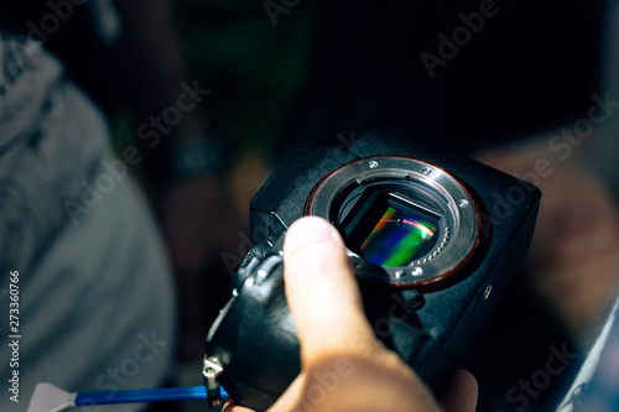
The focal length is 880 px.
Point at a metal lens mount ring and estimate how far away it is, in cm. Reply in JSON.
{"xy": [412, 191], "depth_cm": 31.5}
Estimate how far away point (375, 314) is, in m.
0.276
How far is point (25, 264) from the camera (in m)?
0.384
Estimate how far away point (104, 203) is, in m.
0.417
